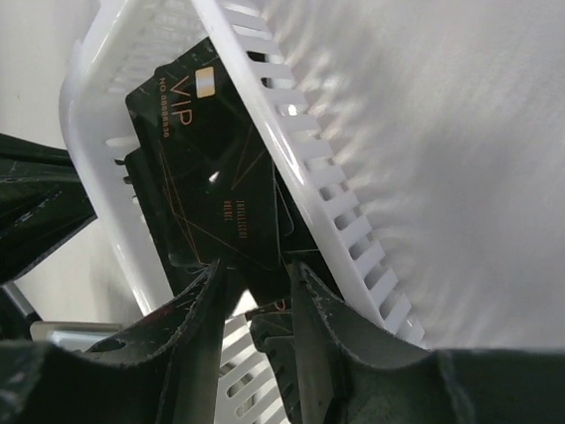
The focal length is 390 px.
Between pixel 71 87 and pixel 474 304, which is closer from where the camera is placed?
pixel 474 304

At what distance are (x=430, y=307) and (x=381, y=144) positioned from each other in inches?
2.24

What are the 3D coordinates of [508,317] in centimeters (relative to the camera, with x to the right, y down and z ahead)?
(6.8, 3.2, 11.9)

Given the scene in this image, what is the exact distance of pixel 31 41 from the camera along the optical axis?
24.3cm

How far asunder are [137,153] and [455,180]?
128 millimetres

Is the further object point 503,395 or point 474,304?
point 474,304

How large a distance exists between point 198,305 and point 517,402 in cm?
7.8

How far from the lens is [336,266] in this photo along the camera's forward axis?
112 mm

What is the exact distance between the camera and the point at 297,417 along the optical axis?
16.6 centimetres

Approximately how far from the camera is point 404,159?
125mm

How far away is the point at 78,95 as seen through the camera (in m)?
0.161

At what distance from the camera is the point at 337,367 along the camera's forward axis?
61 millimetres

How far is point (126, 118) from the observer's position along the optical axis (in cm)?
17.8

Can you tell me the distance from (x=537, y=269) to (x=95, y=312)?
0.287 metres

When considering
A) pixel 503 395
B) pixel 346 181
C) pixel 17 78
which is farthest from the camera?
pixel 17 78

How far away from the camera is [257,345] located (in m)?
0.167

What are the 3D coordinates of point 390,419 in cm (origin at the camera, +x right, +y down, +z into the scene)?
(1.3, 2.5, 4.6)

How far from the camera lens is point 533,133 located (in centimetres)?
10.4

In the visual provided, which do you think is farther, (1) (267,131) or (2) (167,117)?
(2) (167,117)

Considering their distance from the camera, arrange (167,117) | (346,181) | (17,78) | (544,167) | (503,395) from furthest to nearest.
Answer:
(17,78), (167,117), (346,181), (544,167), (503,395)

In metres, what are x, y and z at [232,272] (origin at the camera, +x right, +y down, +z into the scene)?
(-0.020, 0.024, 0.155)

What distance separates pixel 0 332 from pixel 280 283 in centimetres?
41.4

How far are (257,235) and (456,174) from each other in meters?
0.071
